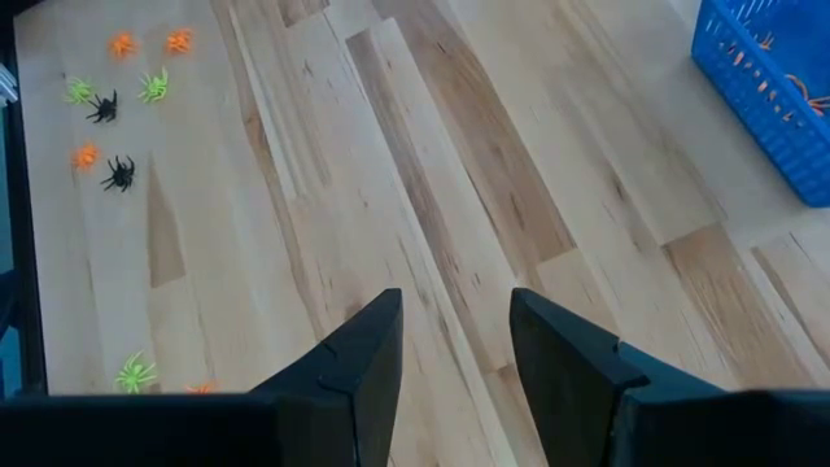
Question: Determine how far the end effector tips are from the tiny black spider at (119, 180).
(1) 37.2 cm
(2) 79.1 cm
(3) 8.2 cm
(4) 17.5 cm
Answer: 1

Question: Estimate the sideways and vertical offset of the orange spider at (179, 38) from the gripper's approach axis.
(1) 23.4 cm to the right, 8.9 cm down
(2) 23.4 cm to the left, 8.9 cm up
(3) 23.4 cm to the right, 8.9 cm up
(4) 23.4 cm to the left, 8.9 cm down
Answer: 2

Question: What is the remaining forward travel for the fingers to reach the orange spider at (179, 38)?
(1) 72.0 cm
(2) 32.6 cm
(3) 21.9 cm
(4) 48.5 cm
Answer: 2

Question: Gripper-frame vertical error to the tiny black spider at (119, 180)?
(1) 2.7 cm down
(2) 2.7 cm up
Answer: 1

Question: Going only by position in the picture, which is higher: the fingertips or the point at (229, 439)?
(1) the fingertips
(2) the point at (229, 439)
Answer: 1

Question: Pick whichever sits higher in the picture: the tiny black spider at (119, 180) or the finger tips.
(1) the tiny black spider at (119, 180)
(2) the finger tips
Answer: 1

